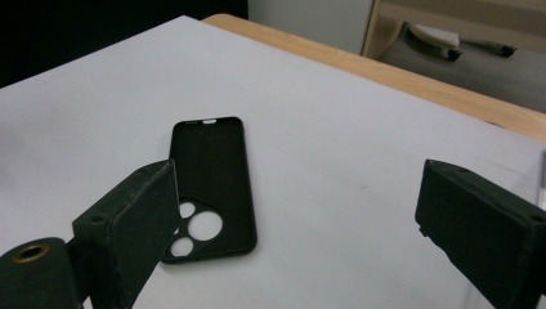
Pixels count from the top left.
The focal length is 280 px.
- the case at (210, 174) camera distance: 10.9in
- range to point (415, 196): 10.2in
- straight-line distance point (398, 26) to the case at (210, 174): 72.7in
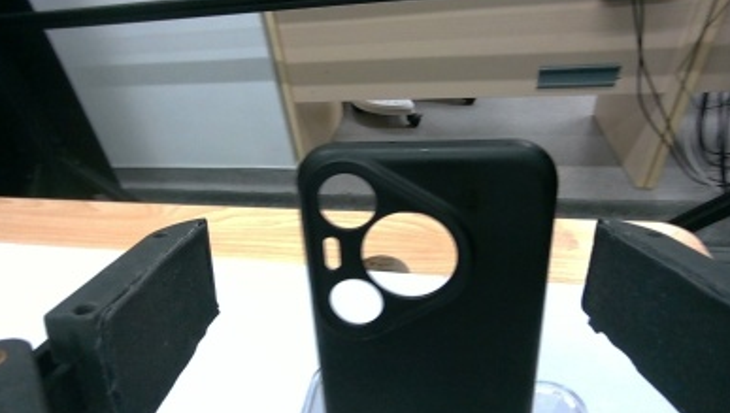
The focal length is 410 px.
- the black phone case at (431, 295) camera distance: 5.0in
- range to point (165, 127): 60.3in
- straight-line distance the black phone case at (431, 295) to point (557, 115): 77.1in
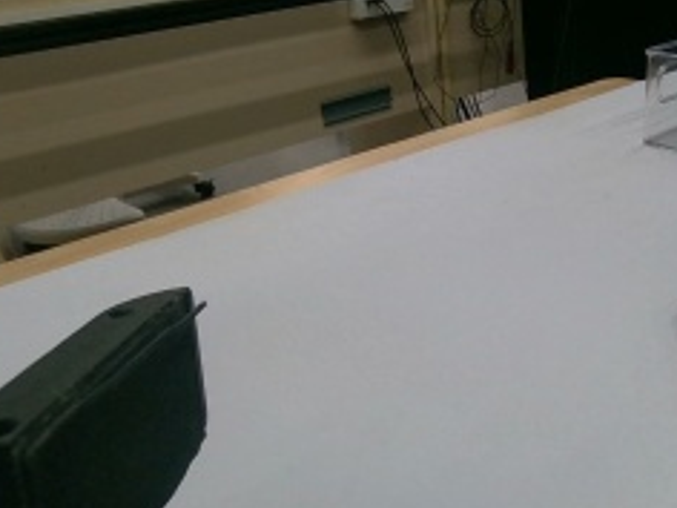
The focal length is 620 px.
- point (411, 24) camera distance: 65.2in
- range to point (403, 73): 67.0in
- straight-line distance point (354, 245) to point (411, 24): 55.6in
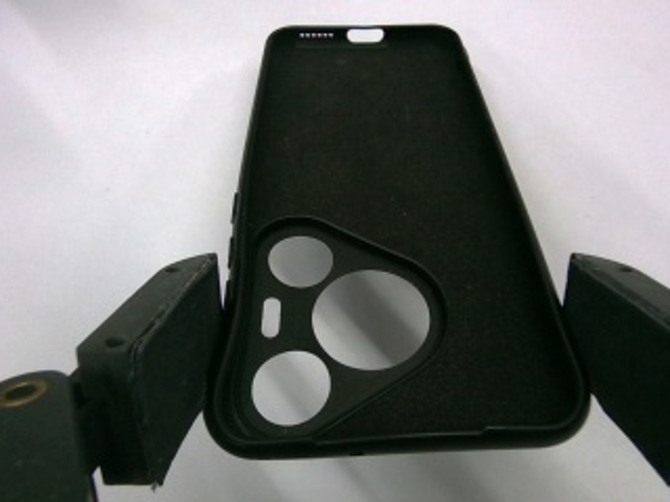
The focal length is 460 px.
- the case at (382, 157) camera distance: 5.4in
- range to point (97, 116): 7.5in
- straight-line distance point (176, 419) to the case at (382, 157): 3.7in
